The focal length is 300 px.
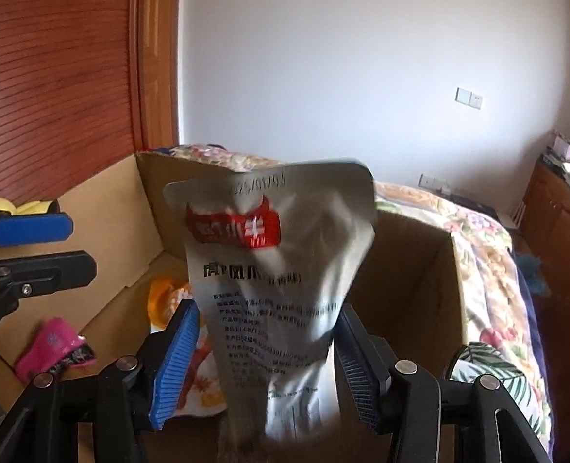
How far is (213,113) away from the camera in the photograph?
1968 millimetres

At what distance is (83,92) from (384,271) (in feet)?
3.29

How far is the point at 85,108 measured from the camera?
762 mm

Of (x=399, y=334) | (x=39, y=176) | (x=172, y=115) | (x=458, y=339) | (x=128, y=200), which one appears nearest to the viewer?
(x=458, y=339)

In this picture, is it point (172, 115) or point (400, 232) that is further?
point (172, 115)

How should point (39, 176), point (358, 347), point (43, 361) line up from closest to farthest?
point (358, 347)
point (43, 361)
point (39, 176)

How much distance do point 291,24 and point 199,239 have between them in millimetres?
1848

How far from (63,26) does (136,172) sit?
0.79 m

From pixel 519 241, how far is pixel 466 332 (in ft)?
5.90

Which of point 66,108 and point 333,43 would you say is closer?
point 66,108

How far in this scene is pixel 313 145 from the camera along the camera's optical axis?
1.88 meters

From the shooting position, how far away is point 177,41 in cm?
170.9

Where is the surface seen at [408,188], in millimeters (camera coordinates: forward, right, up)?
(1104, 490, 168)

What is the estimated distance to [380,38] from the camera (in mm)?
1367

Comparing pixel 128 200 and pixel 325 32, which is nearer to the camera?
pixel 128 200

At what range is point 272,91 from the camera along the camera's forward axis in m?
1.76

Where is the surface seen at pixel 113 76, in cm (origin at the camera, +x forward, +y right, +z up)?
(82.6, -59.8, 55.0)

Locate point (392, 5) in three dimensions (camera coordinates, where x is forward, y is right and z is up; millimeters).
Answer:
(1230, 619, 1248)

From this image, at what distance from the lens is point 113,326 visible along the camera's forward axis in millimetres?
240

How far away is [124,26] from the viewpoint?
76.6cm

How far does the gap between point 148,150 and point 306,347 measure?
1.23 meters

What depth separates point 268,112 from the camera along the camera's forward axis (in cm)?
184.7
